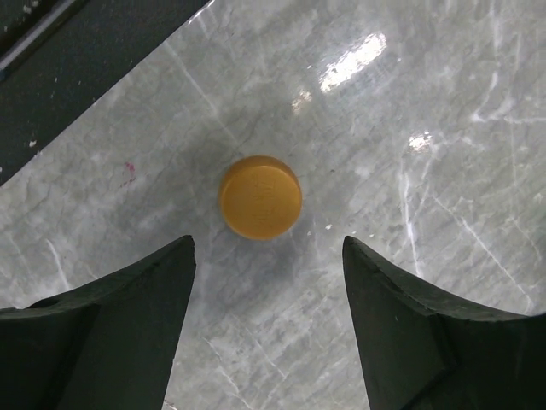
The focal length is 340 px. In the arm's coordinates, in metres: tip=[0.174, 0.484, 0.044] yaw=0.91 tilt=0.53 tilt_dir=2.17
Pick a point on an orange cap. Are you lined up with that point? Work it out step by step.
Orange cap: pixel (260, 191)
Where the gripper would land: (263, 229)
Error right in the image: about -0.001 m
Error up in the image: about 0.019 m
Image right, in the arm's axes = (cos(yaw), sin(yaw)) = (cos(0.91), sin(0.91)) = (0.614, 0.790)
Image up, in the arm's axes = (-sin(yaw), cos(yaw)) = (-0.790, 0.614)
Move = error right * image right + error up * image up = -0.001 * (0.614, 0.790) + 0.019 * (-0.790, 0.614) = (-0.016, 0.011) m
Target = tip + move = (0.174, 0.484) + (-0.016, 0.011) = (0.158, 0.495) m
Length of the move = sqrt((-0.016)^2 + 0.011^2) = 0.019 m
Lined up (within 0.02 m)? 0.019 < 0.02, so yes
